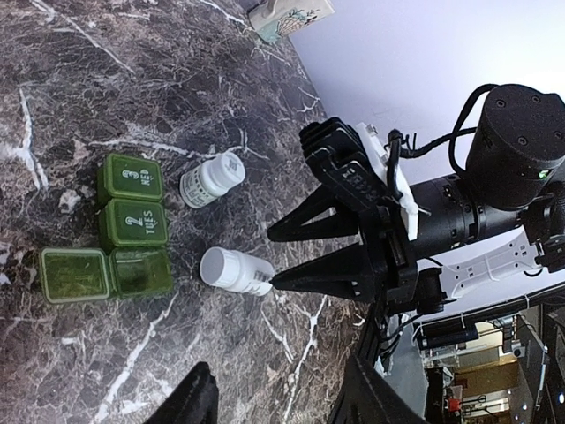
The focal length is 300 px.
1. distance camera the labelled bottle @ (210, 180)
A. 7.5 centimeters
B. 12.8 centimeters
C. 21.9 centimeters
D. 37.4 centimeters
C
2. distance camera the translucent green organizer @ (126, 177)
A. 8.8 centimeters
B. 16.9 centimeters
B
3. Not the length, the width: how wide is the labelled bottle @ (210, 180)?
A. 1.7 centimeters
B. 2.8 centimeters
B
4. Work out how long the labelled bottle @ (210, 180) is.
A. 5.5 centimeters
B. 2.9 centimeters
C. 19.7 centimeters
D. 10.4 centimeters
A
